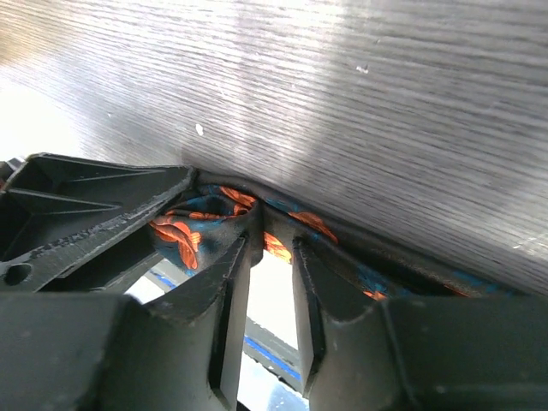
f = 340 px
(1) Give me the difference in range between the point at 348,97 and the point at 515,331, the first being farther. (in cm) Leave out the unit.
Solution: 5.9
(2) Is the gap between the camera and the point at 113,79 smaller than 30 cm? (yes/no)
Solution: Yes
(3) Which lies at the greater depth: the point at 520,280 or the point at 21,130?
Solution: point at 21,130
(4) Estimate the real-world distance between the point at 515,331 and the point at 348,97. (in cm) Leave out the unit.
Solution: 7.3
(5) what depth is the point at 341,111 at
(in cm) Leave out the unit.
Solution: 9.6
(6) How far does the point at 243,147 lie from the point of view of this shot? (in cm) Leave out the unit.
Solution: 13.5
